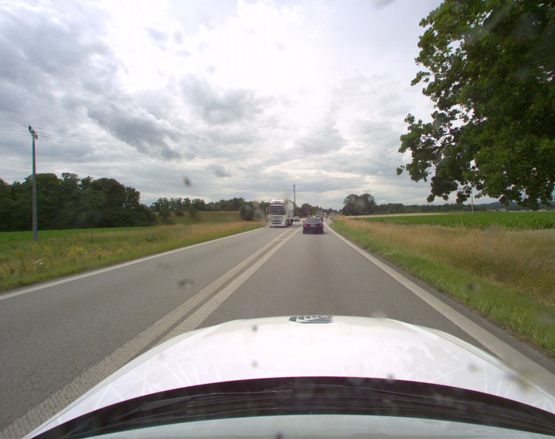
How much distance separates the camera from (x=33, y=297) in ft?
19.2

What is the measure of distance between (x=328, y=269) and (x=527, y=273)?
473cm

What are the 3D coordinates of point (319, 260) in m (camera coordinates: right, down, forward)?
(1.44, 1.36, 8.83)

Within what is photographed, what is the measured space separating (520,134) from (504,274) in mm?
4165

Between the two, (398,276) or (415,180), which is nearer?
(398,276)

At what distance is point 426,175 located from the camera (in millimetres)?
8538

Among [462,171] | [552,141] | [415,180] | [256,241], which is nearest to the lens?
[552,141]

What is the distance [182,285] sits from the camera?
6.30 meters

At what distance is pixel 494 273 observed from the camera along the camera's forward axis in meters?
6.53

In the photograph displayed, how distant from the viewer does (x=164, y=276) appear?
727 centimetres

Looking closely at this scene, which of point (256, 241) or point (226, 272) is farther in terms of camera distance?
point (256, 241)

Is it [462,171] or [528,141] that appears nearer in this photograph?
[528,141]

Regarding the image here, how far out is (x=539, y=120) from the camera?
4.04 metres

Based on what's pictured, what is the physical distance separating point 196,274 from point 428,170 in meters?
7.41

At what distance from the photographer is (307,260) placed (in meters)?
8.98

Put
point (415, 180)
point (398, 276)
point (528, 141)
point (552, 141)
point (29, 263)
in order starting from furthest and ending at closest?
point (29, 263) > point (415, 180) > point (398, 276) > point (528, 141) > point (552, 141)

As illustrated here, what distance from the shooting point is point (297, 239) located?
17.4 m

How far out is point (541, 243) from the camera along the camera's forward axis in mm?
10858

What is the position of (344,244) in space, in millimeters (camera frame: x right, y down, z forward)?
(3559, 1297, 13738)

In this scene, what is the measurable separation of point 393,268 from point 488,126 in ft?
13.4

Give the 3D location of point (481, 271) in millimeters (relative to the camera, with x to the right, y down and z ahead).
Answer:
(5781, 1459, 6963)

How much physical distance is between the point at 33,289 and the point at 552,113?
10.8 m

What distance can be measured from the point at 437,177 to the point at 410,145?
1465mm
